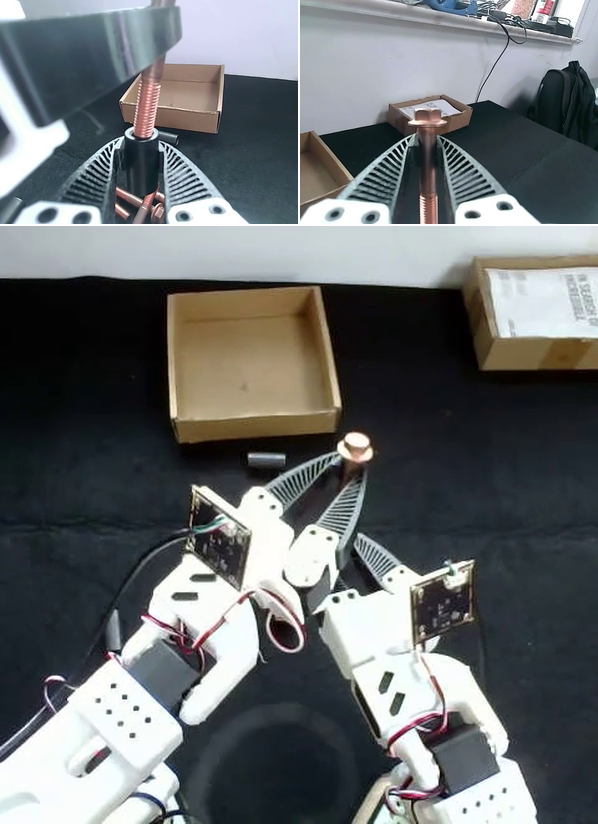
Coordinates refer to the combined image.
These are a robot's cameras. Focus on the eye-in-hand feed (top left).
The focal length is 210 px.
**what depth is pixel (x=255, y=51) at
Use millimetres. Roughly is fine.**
416

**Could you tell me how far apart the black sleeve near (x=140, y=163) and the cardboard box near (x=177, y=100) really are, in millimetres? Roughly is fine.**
310

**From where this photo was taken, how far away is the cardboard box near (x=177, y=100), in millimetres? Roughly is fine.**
417

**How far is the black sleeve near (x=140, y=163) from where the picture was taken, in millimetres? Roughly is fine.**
117

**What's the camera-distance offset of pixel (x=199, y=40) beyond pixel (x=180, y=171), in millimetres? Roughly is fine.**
353

